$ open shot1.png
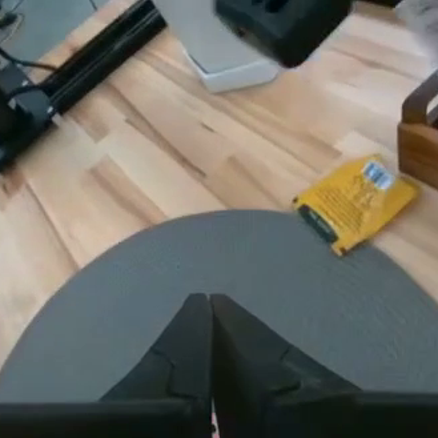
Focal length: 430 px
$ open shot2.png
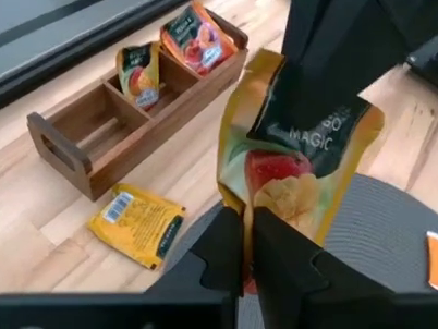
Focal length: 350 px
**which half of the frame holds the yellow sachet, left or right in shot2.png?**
left

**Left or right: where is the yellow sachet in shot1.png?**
right

